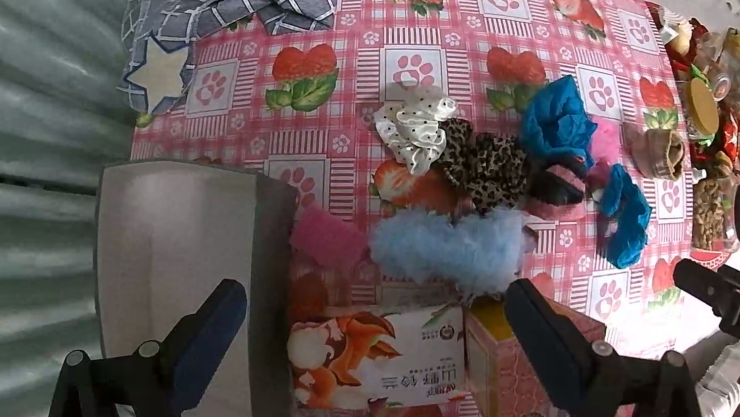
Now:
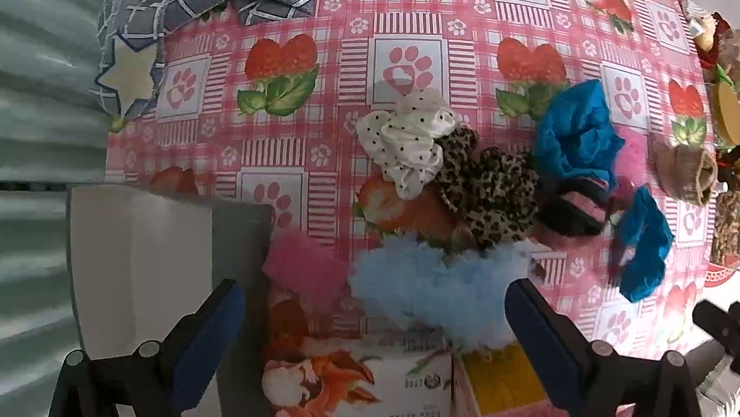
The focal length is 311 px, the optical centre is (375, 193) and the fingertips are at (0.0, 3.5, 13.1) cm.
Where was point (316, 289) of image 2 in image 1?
[338, 258]
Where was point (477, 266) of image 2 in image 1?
[479, 225]
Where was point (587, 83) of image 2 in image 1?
[562, 78]
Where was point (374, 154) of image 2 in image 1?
[388, 139]
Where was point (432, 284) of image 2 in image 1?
[443, 240]
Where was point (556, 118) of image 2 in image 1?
[537, 107]
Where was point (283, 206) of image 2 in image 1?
[307, 188]
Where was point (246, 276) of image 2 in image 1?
[272, 250]
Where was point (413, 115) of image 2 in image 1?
[422, 103]
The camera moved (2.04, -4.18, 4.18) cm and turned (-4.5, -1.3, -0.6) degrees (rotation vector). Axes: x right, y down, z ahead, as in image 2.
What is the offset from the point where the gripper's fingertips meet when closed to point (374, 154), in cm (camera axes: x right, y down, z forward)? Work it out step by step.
In image 1: (388, 139)
Lens distortion: small
Without the rotation = (388, 139) rotated by (4.5, 1.3, 0.6) degrees = (396, 114)
Parallax in y = 114 - 154 = -40 px
Pixels from centre = 114 - 193 = -79 px
Depth = (focal length × move down - pixels from centre × move ahead) / parallax = (311 × (-4.18) - (-79) × 4.18) / (-40) = (-1299.98 - (-330.22)) / (-40) = -969.76 / (-40) = 24.2 cm
Right of the camera = (x - centre x) × depth / focal length = (374 - 375) × 24.2 / 311 = -0.1 cm
Down from the camera = (y - centre y) × depth / focal length = (154 - 193) × 24.2 / 311 = -3.0 cm
Offset = (right, down, depth) - fingertips = (-0.1, -3.0, 24.2) - (0.0, 3.5, 13.1) = (-0.1, -6.5, 11.1) cm
Would the fingertips close on that exact spot? no
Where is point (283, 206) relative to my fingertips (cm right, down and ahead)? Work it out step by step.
In image 1: (307, 188)
Lens distortion: small
Without the rotation = (307, 188) rotated by (4.5, 1.3, 0.6) degrees = (314, 163)
Parallax in y = 163 - 206 = -43 px
Pixels from centre = 163 - 193 = -30 px
Depth = (focal length × move down - pixels from centre × move ahead) / parallax = (311 × (-4.18) - (-30) × 4.18) / (-43) = (-1299.98 - (-125.4)) / (-43) = -1174.58 / (-43) = 27.3 cm
Right of the camera ≈ -8.3 cm
Down from the camera ≈ 1.2 cm
Offset = (right, down, depth) - fingertips = (-8.3, 1.2, 27.3) - (0.0, 3.5, 13.1) = (-8.3, -2.3, 14.2) cm
Would the fingertips close on that exact spot? no
